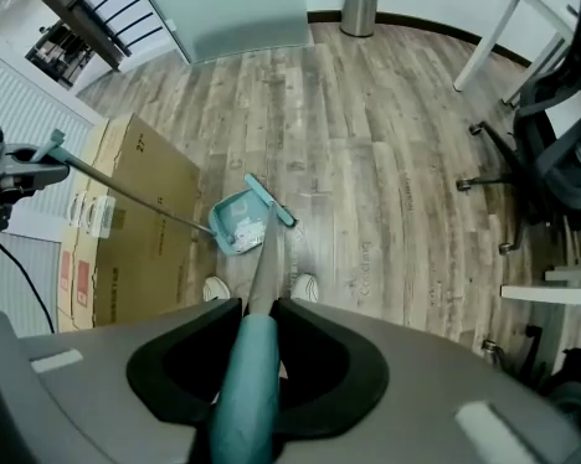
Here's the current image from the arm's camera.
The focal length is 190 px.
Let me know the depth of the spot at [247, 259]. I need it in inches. 29.7 in
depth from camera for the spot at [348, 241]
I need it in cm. 73.6 cm
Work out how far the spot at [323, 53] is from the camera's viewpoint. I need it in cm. 85.6 cm
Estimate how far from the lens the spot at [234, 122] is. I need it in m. 0.839 m
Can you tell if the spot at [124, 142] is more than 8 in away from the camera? Yes
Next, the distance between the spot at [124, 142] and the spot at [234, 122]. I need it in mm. 596 mm
